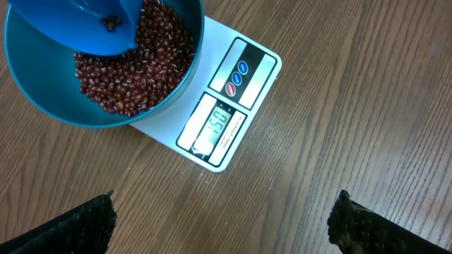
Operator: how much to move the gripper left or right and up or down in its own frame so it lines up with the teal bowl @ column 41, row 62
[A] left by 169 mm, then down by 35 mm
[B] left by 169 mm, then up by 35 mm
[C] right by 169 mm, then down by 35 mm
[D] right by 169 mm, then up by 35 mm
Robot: [B]
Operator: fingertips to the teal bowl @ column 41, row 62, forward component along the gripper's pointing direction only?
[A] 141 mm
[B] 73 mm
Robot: [A]
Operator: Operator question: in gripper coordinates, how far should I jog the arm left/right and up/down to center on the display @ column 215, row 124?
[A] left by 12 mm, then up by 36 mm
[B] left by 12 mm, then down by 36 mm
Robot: [B]
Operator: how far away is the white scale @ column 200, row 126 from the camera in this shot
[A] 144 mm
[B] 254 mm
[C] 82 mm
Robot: [B]
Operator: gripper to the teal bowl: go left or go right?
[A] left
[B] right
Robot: [A]
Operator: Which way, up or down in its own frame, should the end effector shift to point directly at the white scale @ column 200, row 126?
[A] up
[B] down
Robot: [B]
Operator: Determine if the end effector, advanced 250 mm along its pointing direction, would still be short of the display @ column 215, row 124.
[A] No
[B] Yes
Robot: [A]
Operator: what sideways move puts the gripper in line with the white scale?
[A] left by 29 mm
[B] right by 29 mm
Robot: [A]
